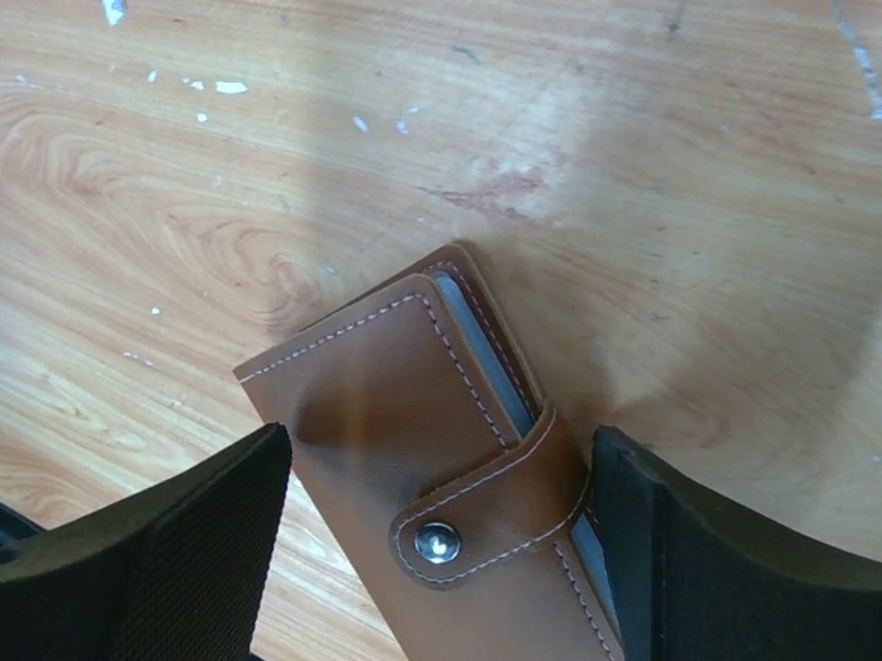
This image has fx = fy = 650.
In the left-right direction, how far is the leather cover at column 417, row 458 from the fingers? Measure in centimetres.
left 0.5cm
